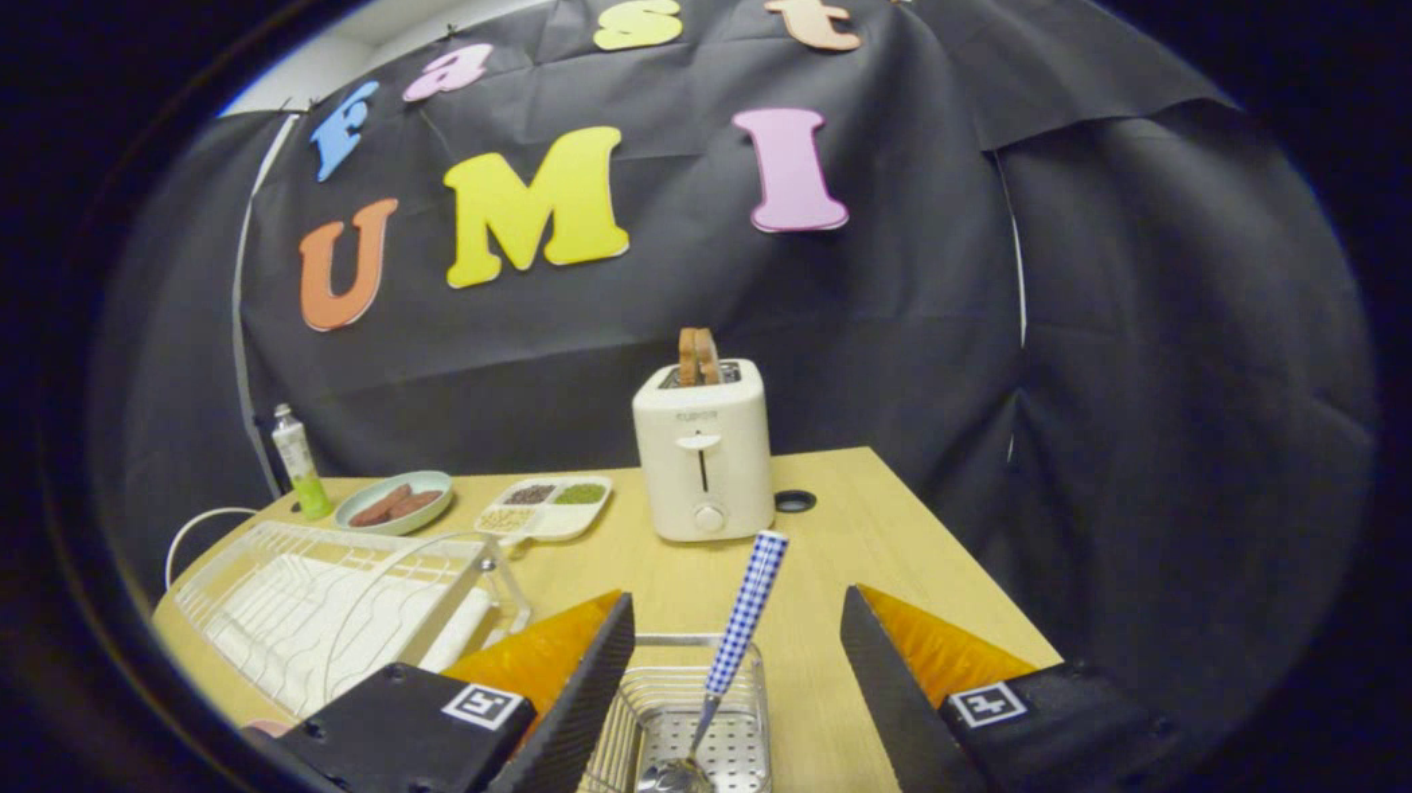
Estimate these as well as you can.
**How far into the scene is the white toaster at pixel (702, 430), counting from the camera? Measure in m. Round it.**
0.35 m.

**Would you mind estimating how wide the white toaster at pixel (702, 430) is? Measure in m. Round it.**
0.11 m.

